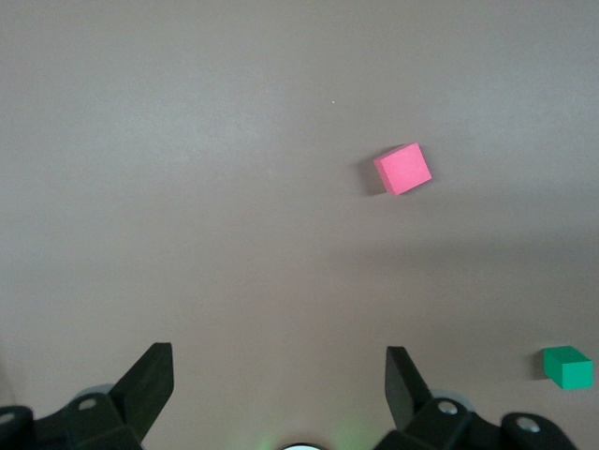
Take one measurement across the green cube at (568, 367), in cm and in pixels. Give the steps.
True size ≈ 7.1 cm
Opposite edges: (568, 346), (568, 388)
Apparent size = 388 - 346 = 42 px
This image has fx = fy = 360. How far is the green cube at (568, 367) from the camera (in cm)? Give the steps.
Depth = focal length · true size / apparent size = 360 · 7.1 / 42 = 60.9 cm
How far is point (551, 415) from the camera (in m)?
0.675
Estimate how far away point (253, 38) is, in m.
0.565
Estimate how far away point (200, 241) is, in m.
0.629
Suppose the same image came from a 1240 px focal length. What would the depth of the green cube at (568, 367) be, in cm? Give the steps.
Depth = focal length · true size / apparent size = 1240 · 7.1 / 42 = 209.6 cm
